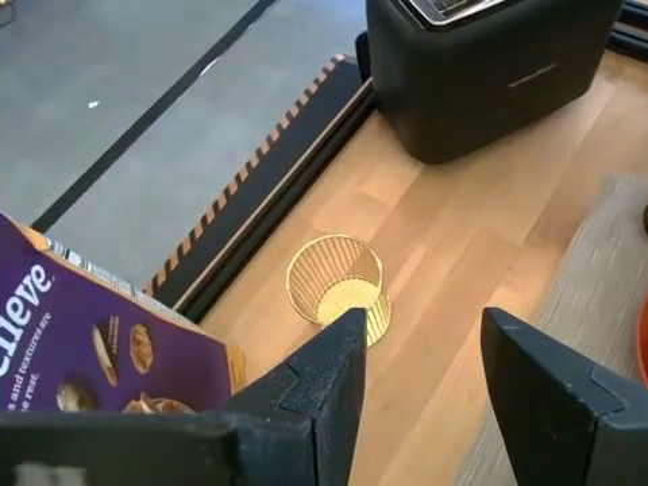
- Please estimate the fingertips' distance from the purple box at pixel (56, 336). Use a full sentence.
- The purple box at pixel (56, 336) lies roughly 201 mm from the fingertips.
